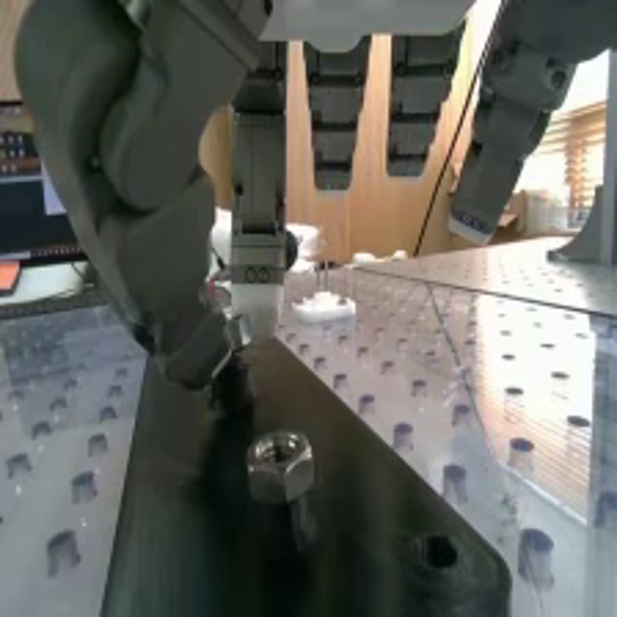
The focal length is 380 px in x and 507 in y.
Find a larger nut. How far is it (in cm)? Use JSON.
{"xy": [282, 466], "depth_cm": 7.1}
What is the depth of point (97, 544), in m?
0.092
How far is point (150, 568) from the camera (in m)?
0.072
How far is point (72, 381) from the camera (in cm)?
20.1
